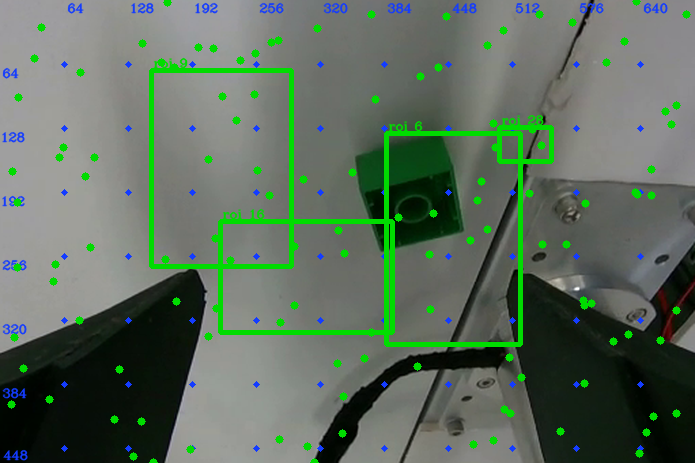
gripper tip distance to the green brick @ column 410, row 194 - 4 cm.
